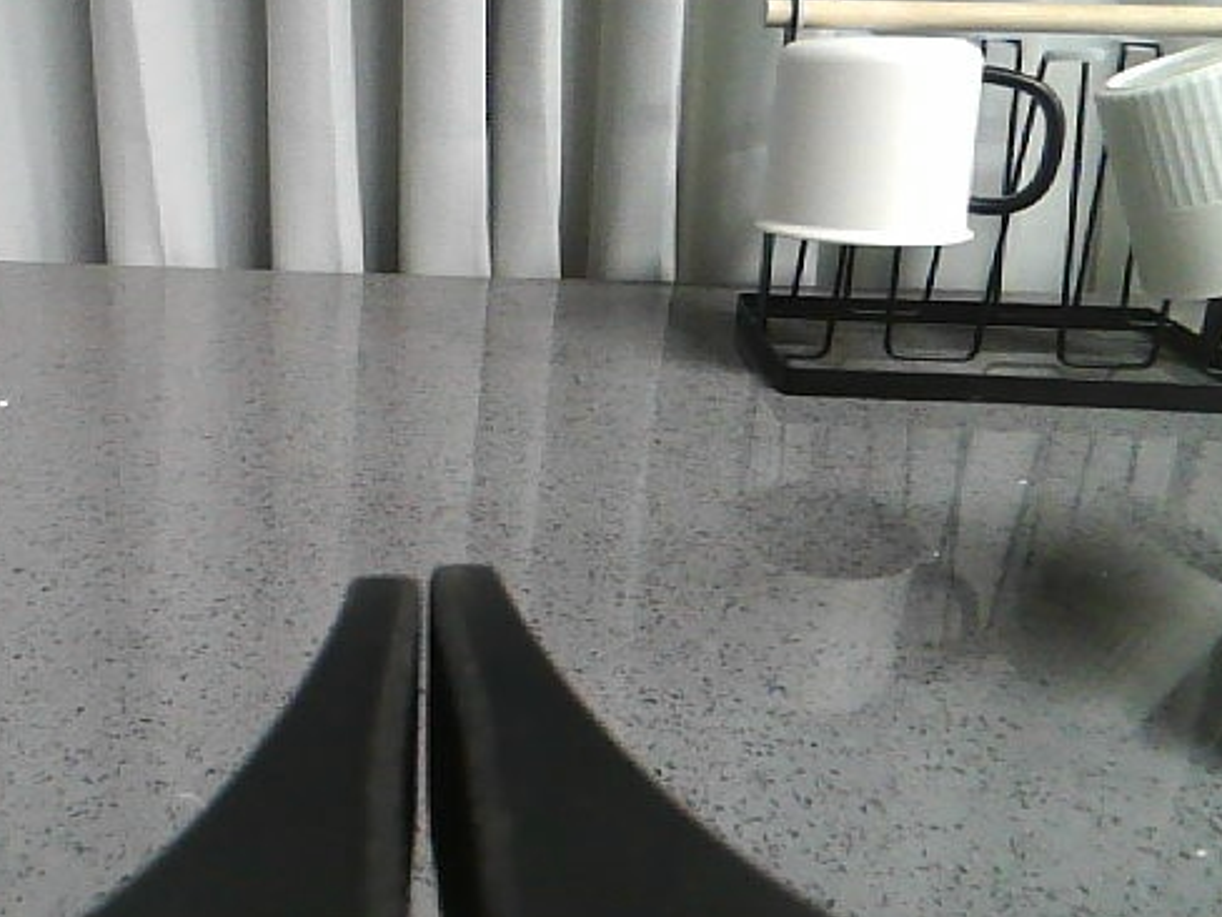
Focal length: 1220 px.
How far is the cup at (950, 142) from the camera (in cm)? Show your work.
Physical span ≈ 12.4 cm
Edge pixels: (773, 136), (1061, 147)
Span in the image = √((1061 − 773)² + (147 − 136)²) = 288 px
Distance = focal length × physical span / span in the image = 1220 × 12.4 / 288 = 52.5 cm
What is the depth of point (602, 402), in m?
0.56
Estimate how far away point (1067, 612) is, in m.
0.39
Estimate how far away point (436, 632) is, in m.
0.10
